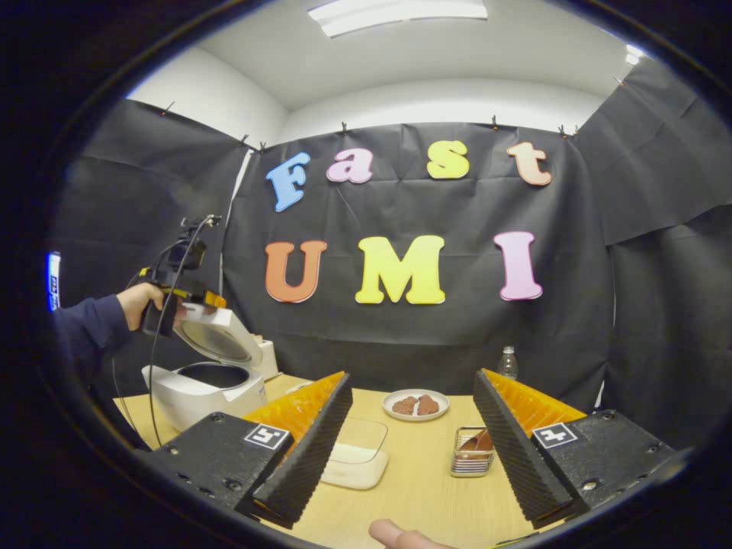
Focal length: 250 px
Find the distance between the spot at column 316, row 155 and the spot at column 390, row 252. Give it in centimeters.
74.8 centimeters.
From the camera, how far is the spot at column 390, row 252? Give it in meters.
1.000 meters.
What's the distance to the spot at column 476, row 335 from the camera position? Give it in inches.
32.1 inches.
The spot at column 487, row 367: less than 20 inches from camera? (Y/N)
N.
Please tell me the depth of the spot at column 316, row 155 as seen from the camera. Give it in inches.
45.6 inches.
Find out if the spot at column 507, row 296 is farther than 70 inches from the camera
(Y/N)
N.
